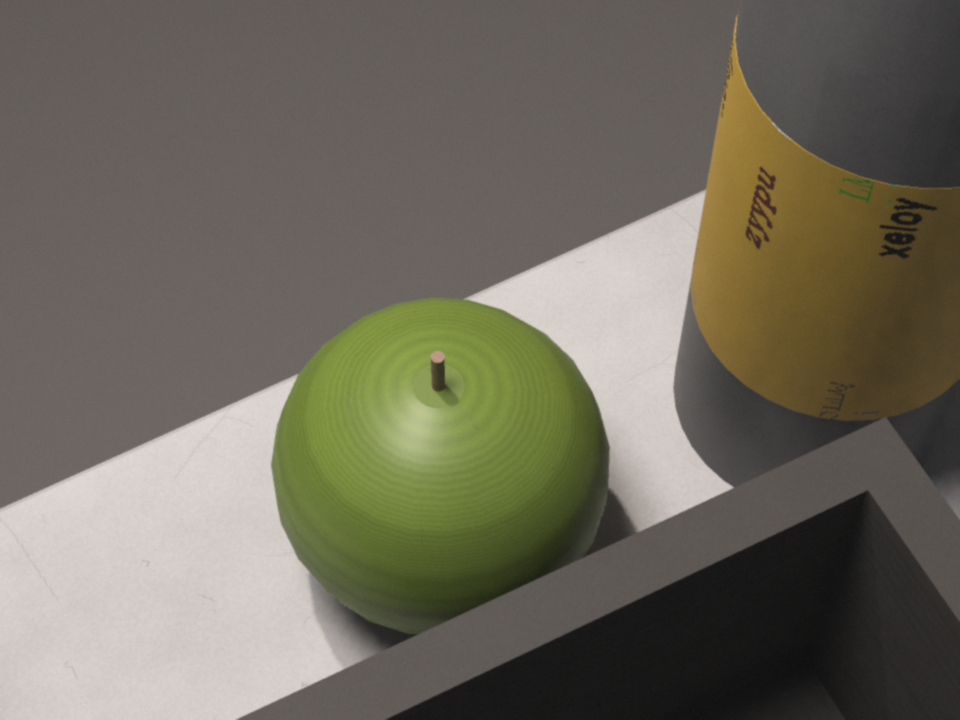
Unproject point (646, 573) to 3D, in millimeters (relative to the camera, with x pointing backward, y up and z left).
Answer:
(-303, -35, -28)

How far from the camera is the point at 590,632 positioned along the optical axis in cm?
30.2

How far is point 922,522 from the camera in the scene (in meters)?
0.308

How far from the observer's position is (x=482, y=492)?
33.2 centimetres

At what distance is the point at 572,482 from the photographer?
1.122 ft

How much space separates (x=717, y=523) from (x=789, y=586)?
0.033 meters

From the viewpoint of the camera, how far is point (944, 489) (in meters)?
0.396

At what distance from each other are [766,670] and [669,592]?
73 mm

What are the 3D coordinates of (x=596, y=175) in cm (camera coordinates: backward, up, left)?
(-141.4, 14.3, -9.0)

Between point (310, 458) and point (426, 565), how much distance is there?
0.098ft

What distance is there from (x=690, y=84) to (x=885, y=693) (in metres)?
1.161

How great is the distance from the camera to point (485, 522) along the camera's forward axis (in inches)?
13.12

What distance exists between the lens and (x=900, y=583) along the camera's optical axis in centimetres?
31.4

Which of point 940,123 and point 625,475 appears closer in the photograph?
point 940,123

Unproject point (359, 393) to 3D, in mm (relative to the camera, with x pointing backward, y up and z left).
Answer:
(-339, -6, 22)

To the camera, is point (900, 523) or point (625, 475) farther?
point (625, 475)

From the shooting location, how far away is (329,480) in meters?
0.338

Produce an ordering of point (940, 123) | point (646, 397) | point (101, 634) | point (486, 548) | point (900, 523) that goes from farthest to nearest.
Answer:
point (646, 397)
point (101, 634)
point (486, 548)
point (900, 523)
point (940, 123)

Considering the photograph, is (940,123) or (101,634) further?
(101,634)

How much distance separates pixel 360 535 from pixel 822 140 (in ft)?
0.363

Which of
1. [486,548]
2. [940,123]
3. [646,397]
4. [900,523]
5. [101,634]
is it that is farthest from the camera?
[646,397]

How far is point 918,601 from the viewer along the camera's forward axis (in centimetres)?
31.0

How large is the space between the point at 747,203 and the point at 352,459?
0.085 metres
